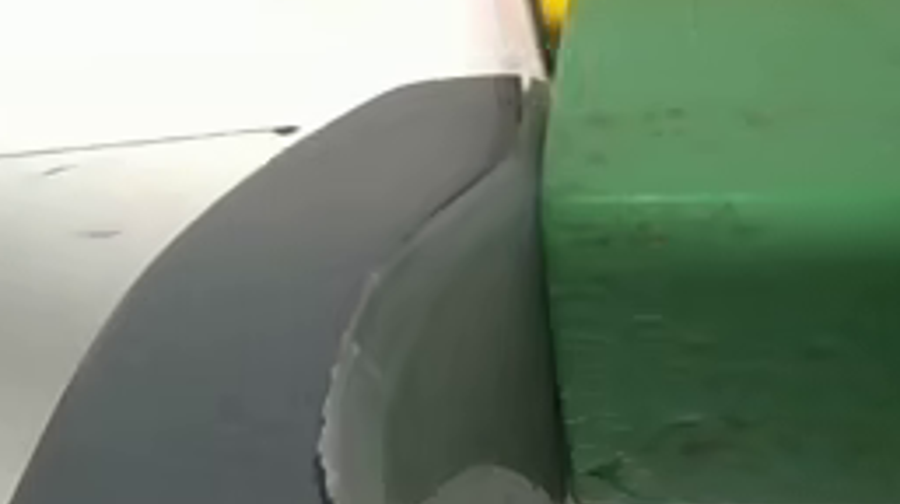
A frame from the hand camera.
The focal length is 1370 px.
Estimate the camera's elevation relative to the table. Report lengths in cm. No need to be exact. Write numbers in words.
Twenty-two centimetres
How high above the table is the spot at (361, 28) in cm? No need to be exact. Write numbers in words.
Zero centimetres
